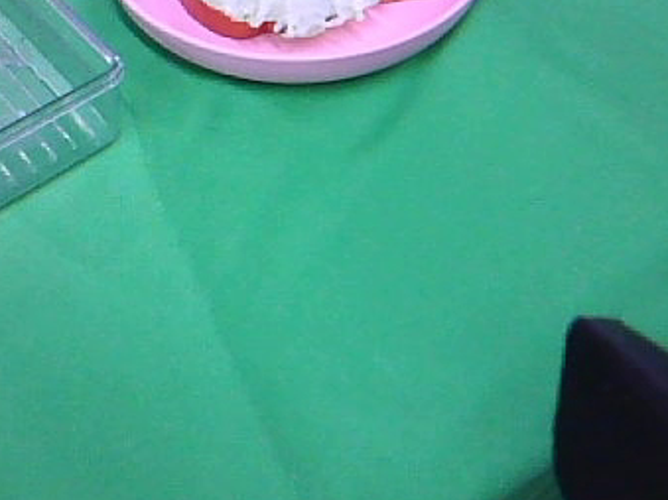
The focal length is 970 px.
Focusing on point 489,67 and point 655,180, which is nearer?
point 655,180

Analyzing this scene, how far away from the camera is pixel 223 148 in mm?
455

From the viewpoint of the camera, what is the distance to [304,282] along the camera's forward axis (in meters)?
0.418

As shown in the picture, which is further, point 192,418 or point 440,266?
point 440,266

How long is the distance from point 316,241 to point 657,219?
15.1 centimetres

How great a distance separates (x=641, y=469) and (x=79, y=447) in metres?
0.300

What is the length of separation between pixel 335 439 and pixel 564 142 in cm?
18.5

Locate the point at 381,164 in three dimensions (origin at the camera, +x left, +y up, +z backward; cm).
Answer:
(-2.2, 4.0, -45.5)

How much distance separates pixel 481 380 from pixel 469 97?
0.495 feet

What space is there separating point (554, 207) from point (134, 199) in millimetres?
189

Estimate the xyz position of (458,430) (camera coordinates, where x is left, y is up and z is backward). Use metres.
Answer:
(-0.046, -0.067, -0.387)

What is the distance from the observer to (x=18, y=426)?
375 mm

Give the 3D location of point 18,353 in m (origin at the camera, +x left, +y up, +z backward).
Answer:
(0.127, -0.042, -0.392)

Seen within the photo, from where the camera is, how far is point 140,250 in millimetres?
421

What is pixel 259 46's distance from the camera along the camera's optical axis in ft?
1.580

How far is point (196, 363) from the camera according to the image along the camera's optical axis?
39.4 cm

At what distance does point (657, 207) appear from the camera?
45.1cm

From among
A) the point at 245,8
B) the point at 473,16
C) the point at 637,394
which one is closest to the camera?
the point at 637,394

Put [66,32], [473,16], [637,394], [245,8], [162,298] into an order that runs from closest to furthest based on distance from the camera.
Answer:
[637,394]
[162,298]
[66,32]
[245,8]
[473,16]

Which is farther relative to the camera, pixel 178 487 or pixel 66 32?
pixel 66 32

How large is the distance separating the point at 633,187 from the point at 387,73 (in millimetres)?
127

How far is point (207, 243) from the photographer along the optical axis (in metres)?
0.426

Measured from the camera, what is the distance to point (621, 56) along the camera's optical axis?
0.502m
